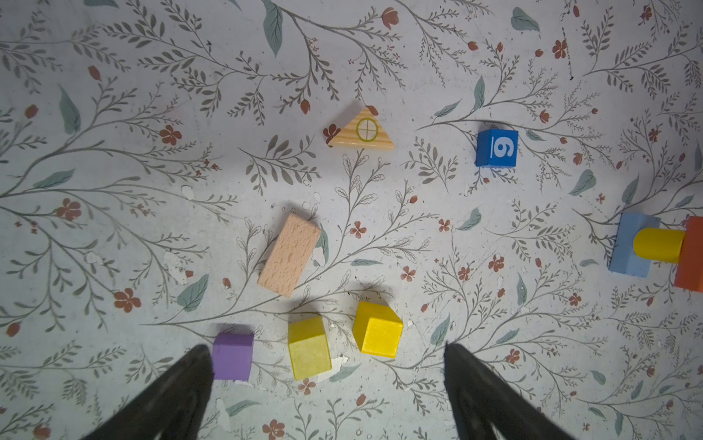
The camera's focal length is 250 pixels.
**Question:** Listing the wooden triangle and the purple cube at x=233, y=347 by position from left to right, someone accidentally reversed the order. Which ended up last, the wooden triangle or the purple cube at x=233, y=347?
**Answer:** the purple cube

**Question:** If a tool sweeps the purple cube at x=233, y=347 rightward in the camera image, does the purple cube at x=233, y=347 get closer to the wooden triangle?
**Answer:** yes

